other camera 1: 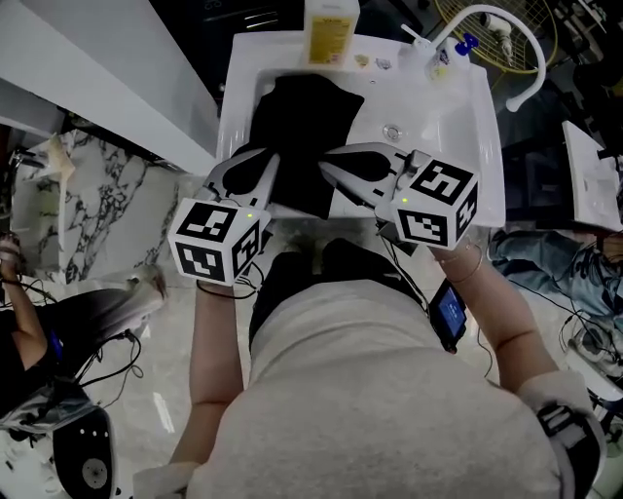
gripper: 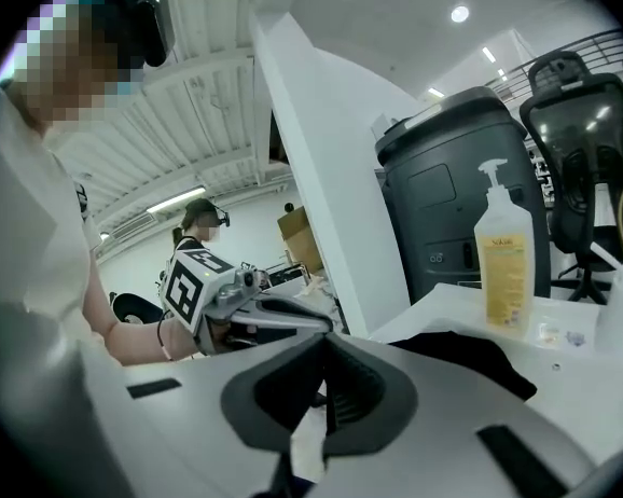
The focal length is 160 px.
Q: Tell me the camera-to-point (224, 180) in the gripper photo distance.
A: 10.5 ft
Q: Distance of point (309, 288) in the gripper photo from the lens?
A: 2.8 ft
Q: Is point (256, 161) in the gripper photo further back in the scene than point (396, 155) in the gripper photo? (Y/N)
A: Y
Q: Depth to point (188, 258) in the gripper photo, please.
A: 0.5 ft
